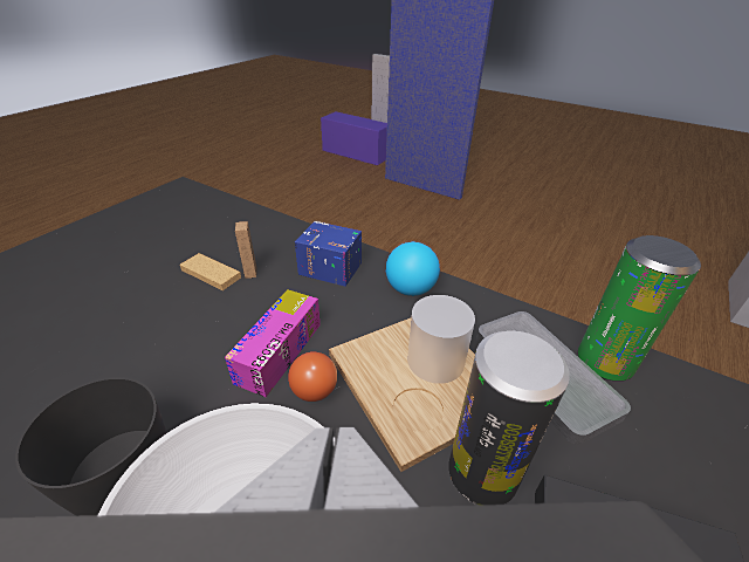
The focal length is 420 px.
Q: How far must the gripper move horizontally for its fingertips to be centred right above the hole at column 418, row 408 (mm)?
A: 160 millimeters
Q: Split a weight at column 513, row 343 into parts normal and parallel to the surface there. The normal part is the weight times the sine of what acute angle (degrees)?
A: 90 degrees
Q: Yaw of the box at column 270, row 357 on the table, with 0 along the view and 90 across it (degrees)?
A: 22 degrees
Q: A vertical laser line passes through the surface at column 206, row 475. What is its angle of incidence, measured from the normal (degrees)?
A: 64 degrees
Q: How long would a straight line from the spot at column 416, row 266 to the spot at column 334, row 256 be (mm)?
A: 96 millimeters
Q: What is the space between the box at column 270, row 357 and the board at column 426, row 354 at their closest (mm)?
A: 28 millimeters
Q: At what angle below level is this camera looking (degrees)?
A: 38 degrees
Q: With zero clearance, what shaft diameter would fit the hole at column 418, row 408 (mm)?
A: 44 millimeters
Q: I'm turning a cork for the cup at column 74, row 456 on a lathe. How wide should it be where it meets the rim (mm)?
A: 80 millimeters
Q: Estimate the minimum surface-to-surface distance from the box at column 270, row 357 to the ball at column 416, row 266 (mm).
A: 88 millimeters
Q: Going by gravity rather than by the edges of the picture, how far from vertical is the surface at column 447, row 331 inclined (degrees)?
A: 88 degrees
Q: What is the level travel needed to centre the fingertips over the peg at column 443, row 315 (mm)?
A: 218 millimeters
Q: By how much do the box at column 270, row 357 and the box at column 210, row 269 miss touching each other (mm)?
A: 95 millimeters
